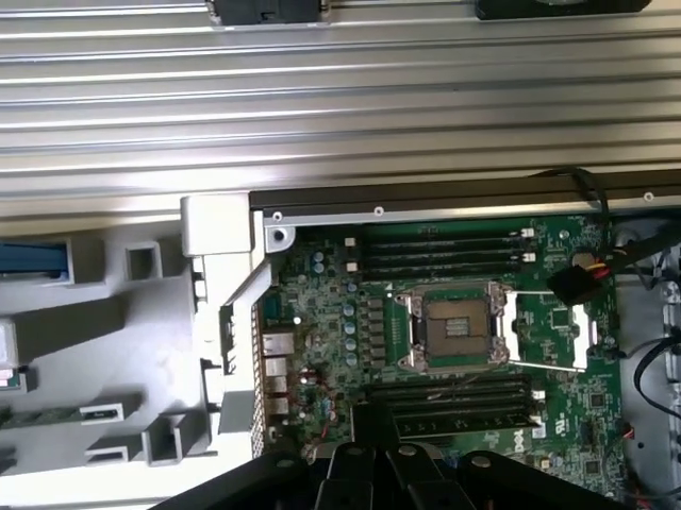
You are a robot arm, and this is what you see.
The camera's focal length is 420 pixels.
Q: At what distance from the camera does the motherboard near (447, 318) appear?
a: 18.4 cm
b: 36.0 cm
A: b
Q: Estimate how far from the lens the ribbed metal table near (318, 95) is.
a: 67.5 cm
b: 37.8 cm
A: b
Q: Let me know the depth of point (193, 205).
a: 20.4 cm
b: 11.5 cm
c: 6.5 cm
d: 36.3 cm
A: a
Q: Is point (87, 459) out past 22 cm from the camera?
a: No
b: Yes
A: b
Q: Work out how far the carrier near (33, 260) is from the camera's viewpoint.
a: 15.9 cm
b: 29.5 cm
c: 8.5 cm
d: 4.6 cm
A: b
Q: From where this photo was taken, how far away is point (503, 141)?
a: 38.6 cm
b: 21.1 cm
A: a
